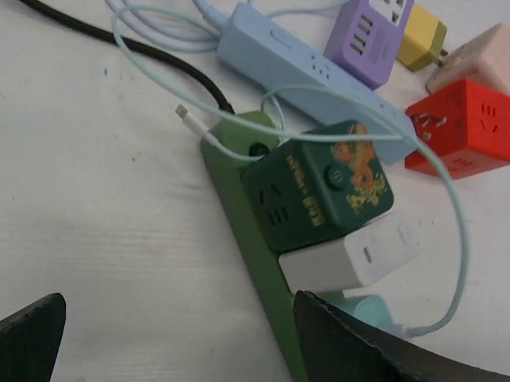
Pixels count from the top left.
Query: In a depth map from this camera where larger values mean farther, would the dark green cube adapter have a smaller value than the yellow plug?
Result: Yes
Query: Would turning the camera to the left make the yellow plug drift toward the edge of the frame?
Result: Yes
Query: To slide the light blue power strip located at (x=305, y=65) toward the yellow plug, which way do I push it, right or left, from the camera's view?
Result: Right
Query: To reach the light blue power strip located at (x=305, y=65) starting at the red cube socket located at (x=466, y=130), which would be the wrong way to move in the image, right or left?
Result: Right
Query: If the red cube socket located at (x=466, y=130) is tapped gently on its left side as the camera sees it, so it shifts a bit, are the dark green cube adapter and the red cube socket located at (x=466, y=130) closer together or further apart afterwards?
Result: Further apart
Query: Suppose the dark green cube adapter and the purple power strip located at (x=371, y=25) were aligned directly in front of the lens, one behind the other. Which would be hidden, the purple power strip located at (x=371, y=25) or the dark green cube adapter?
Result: The purple power strip
